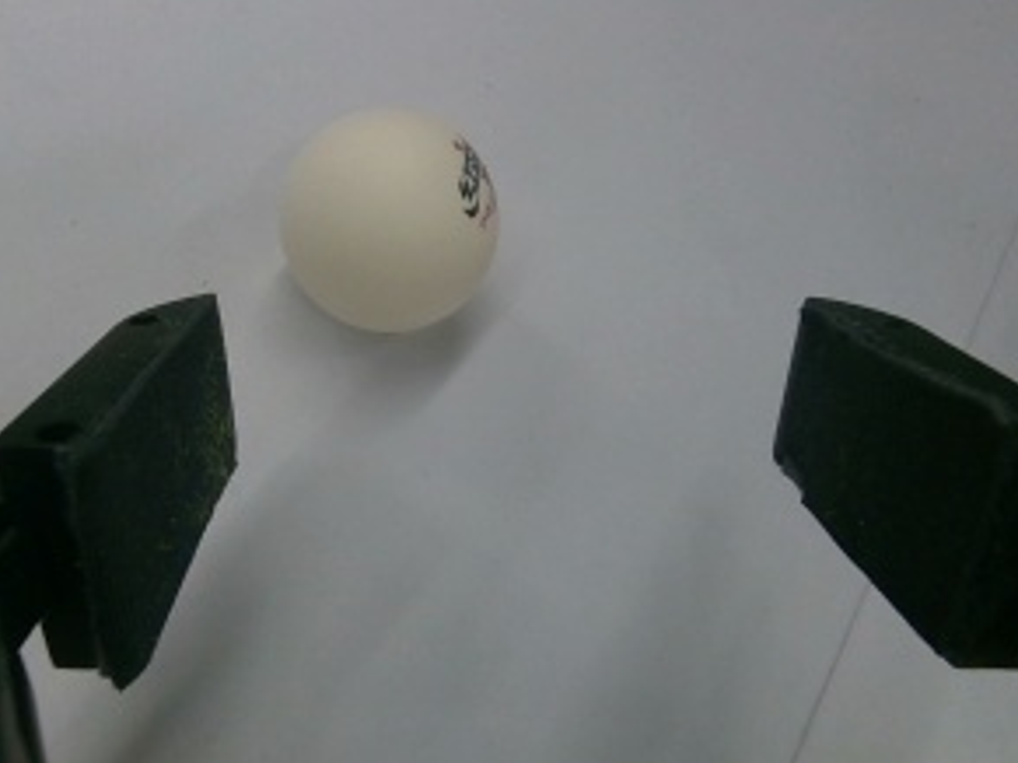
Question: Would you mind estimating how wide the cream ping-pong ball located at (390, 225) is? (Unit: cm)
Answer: 4

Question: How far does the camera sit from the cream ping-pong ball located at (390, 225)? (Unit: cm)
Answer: 12

